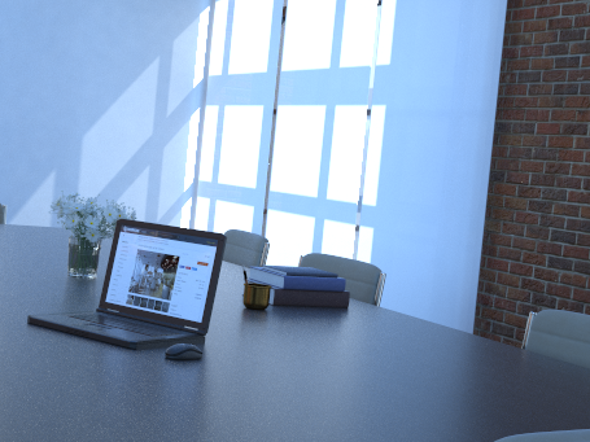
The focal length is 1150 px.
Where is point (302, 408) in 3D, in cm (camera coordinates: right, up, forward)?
(1, -37, 229)

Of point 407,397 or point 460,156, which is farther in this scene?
point 460,156

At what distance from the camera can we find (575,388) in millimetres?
2896

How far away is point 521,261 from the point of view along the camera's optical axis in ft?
19.9

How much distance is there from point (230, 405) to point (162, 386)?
0.57 feet

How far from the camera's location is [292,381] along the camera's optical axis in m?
2.57

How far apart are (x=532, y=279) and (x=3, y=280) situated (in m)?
3.12

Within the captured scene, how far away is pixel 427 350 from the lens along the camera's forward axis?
3.24 m

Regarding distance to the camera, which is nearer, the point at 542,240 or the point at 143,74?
the point at 542,240

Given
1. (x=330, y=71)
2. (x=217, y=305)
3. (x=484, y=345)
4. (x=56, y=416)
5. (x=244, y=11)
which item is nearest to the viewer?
(x=56, y=416)

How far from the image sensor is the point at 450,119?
21.5ft

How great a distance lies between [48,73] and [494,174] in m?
4.09

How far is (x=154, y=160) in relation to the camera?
9424 millimetres

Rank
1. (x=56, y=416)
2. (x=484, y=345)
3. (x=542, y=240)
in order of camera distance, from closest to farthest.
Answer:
(x=56, y=416) → (x=484, y=345) → (x=542, y=240)

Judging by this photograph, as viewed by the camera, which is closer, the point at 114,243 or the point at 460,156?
the point at 114,243

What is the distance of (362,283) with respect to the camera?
4568 mm

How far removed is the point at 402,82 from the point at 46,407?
204 inches

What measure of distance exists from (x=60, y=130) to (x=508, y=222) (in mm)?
4169

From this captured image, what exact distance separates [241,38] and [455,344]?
232 inches

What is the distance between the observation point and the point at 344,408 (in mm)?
2341

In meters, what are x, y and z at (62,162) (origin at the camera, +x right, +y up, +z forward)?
(-1.85, 0.47, 9.05)

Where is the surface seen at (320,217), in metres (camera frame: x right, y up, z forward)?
(0.17, 0.03, 7.73)

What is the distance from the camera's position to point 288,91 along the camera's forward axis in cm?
824
